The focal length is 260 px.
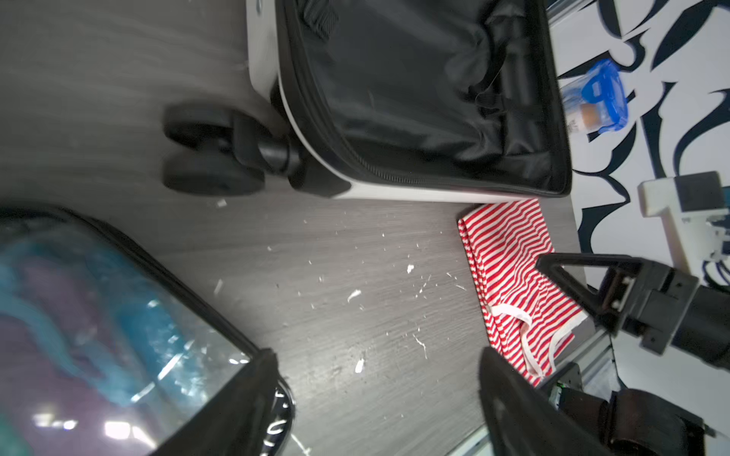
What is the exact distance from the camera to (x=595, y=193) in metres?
0.611

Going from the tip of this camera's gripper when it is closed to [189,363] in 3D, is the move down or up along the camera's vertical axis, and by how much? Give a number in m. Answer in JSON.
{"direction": "down", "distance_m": 0.024}

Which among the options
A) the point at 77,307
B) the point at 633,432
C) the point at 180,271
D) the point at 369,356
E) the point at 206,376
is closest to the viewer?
the point at 77,307

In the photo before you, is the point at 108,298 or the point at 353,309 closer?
the point at 108,298

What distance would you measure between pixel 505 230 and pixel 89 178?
0.441 m

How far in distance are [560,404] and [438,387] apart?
0.247 m

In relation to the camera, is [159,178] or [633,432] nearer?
[159,178]

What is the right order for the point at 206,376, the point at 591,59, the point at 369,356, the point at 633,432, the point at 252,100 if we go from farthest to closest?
1. the point at 591,59
2. the point at 633,432
3. the point at 369,356
4. the point at 252,100
5. the point at 206,376

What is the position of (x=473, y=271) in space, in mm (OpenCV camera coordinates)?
(138, 66, 347)

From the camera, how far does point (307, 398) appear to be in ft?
0.680

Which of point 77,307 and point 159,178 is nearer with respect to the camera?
point 77,307

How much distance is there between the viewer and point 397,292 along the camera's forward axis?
10.81 inches

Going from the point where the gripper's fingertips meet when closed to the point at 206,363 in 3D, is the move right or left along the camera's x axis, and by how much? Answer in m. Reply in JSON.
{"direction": "left", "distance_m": 0.094}

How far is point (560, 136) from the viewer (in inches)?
13.01

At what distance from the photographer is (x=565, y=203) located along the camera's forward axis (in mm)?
570

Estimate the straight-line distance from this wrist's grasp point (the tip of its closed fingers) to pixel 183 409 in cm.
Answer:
12.1

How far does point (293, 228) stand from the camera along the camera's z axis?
0.222 metres

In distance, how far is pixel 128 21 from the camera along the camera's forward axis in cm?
17.7

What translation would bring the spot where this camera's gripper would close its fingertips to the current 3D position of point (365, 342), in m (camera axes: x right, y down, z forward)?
(-0.005, 0.060, 0.150)

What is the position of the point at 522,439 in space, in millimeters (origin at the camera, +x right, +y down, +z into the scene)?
(40, 55, 68)

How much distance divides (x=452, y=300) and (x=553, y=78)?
303 millimetres

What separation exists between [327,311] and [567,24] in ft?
2.821

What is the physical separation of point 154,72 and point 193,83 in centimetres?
2.3

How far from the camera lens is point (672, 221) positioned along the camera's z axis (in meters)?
0.221

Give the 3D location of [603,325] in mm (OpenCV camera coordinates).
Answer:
(199, 85, 218)

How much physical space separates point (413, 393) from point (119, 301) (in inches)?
10.09

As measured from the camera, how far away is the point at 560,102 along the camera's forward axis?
1.087ft
